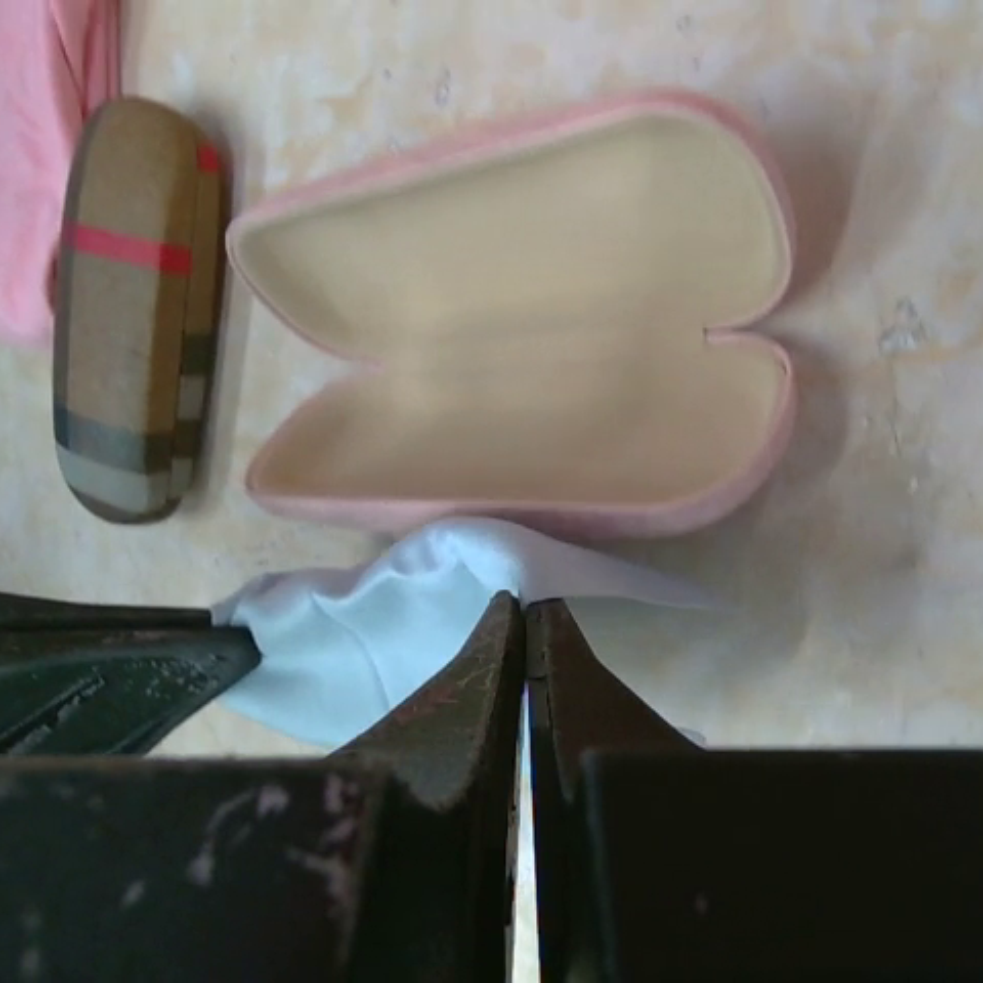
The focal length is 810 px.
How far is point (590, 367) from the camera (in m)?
0.217
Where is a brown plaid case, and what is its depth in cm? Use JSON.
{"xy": [146, 193], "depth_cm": 27.6}
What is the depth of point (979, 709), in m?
0.177
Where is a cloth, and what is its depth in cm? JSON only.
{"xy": [1, 76], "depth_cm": 34.4}
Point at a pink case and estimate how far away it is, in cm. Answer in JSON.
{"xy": [541, 285], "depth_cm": 21.8}
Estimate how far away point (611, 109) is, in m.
0.156
